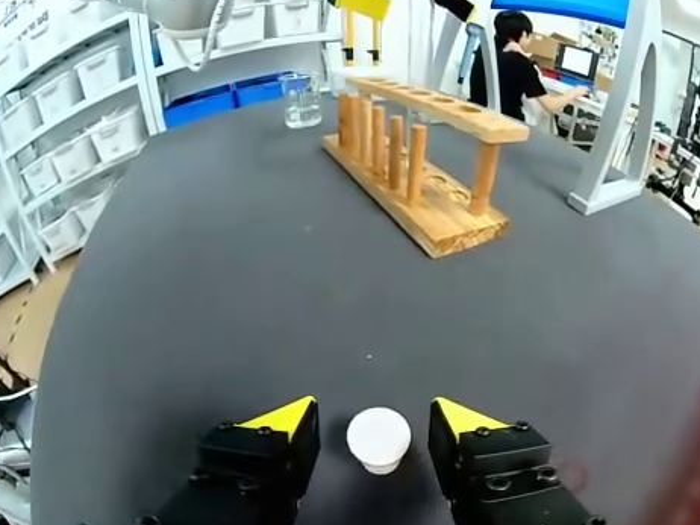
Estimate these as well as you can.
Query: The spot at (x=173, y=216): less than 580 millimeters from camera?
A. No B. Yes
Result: B. Yes
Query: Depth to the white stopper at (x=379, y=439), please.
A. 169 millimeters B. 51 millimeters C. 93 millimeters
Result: C. 93 millimeters
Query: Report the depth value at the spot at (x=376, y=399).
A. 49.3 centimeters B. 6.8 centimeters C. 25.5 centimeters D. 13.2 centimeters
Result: D. 13.2 centimeters
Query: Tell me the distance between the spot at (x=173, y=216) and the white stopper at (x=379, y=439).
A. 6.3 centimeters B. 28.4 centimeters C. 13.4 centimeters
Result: B. 28.4 centimeters
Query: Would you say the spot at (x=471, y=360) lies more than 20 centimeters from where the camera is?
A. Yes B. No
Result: B. No
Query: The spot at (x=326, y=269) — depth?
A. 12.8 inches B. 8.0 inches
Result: B. 8.0 inches
